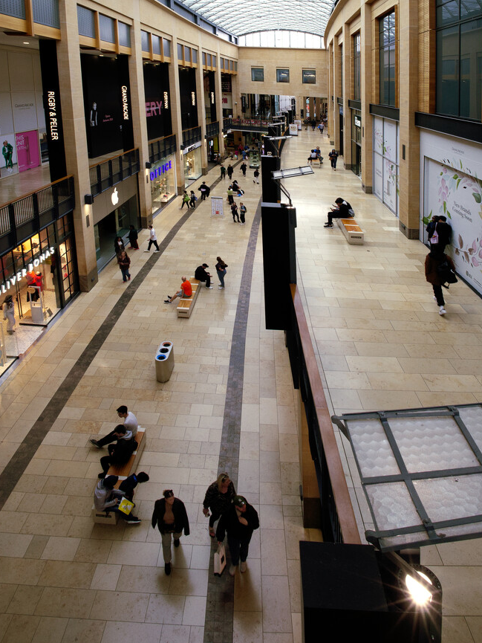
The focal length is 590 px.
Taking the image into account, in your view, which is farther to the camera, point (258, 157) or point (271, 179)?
point (258, 157)

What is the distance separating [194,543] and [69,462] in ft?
11.4

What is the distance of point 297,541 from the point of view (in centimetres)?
899

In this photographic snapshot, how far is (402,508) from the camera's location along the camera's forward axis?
159 inches

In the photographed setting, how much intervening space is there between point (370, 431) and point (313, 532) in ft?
16.3

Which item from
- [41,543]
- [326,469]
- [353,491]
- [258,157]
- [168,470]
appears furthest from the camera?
[258,157]

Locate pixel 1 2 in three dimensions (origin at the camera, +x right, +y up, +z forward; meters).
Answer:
(-6.30, 8.40, 15.20)

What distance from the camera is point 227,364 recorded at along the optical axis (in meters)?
15.4

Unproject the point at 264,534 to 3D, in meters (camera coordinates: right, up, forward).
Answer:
(0.35, -3.26, 9.11)

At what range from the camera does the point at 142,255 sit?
1021 inches

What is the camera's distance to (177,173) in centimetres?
4004

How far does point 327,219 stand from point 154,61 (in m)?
17.2

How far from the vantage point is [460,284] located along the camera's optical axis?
16212 millimetres

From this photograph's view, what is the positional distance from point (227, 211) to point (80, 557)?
2853 centimetres

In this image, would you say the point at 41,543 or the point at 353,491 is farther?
the point at 41,543

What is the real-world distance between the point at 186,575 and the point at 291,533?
1.70 meters

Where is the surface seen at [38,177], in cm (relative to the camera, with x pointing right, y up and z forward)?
(-784, 559, 2256)

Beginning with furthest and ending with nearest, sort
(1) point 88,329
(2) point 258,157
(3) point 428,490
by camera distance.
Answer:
(2) point 258,157 > (1) point 88,329 > (3) point 428,490

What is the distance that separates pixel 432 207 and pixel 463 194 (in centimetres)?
314

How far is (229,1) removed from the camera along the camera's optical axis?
5193cm

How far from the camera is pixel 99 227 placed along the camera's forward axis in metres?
29.5

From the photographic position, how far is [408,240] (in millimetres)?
21314

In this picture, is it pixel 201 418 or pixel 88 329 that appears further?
pixel 88 329
